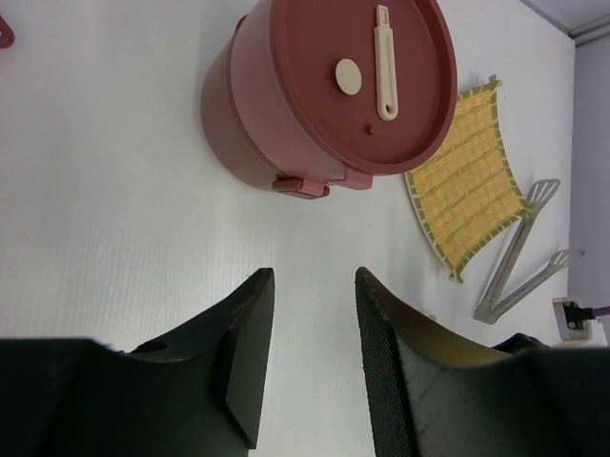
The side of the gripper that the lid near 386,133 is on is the right.
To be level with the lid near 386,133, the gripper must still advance 12 centimetres.
